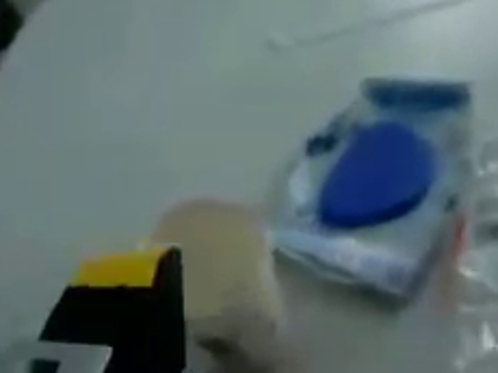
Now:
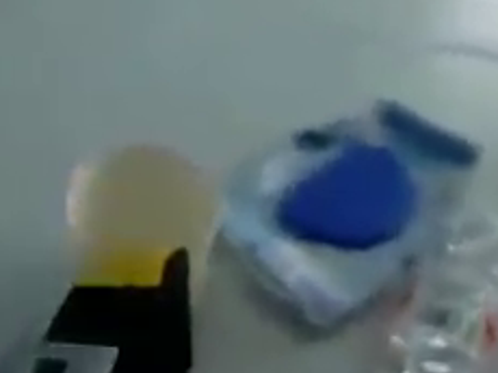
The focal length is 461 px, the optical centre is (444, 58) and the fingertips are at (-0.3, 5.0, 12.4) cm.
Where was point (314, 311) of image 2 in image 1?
[387, 284]
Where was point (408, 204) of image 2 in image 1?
[427, 159]
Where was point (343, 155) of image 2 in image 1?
[353, 143]
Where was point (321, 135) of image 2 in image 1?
[327, 135]
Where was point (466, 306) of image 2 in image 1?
out of view
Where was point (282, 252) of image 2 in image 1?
[339, 247]
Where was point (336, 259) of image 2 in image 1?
[387, 231]
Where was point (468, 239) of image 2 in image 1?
[492, 162]
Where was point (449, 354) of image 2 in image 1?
out of view
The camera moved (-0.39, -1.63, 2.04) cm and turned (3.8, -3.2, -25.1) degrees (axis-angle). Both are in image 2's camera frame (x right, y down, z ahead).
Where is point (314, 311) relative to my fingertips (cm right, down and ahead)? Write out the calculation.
Same point in image 1: (387, 284)
Lens distortion: too large to triangulate
Estimated depth ≈ 20.9 cm
Right of the camera ≈ -6.9 cm
Down from the camera ≈ 13.3 cm
From the fingertips = (right, down, depth) − fingertips = (-6.9, 13.3, 20.9) − (-0.3, 5.0, 12.4) = (-6.6, 8.3, 8.5) cm
If I closed now, would that point be between the fingertips? no
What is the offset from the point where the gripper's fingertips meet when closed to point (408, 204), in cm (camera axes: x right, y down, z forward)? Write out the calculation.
Same point in image 1: (427, 159)
Lens distortion: too large to triangulate
Estimated depth ≈ 31.7 cm
Right of the camera ≈ -2.6 cm
Down from the camera ≈ 10.5 cm
From the fingertips = (right, down, depth) − fingertips = (-2.6, 10.5, 31.7) − (-0.3, 5.0, 12.4) = (-2.3, 5.5, 19.3) cm
If I closed now, would that point be between the fingertips? no
